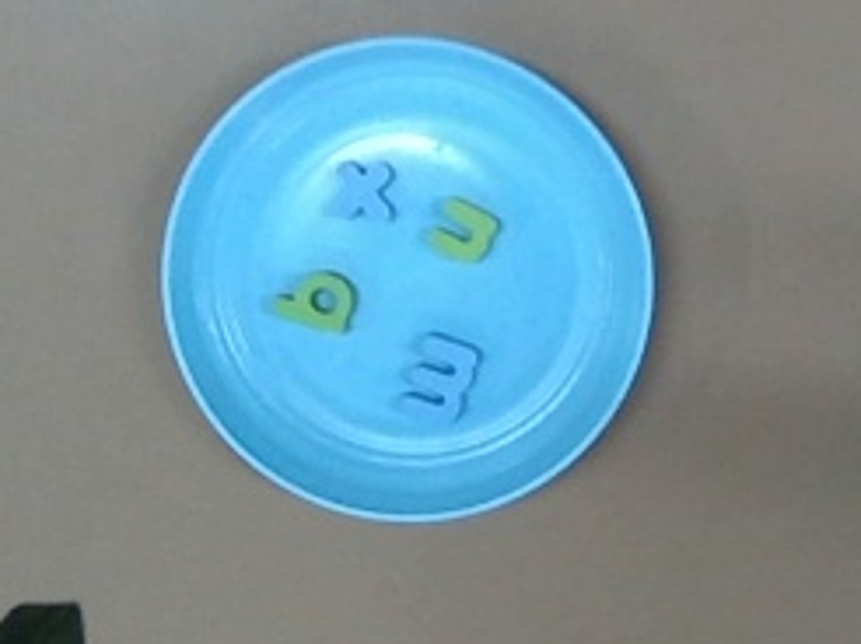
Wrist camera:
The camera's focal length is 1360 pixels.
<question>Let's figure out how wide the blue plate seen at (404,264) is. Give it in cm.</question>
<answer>20.0 cm</answer>
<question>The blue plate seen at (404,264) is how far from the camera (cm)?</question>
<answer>57.1 cm</answer>
